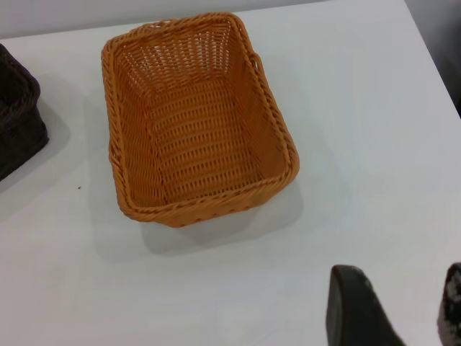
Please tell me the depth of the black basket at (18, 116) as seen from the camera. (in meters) 0.53 m
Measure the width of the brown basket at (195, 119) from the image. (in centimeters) 19 cm
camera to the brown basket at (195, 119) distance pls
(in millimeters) 600 mm
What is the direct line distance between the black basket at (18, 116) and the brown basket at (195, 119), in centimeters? 22 cm
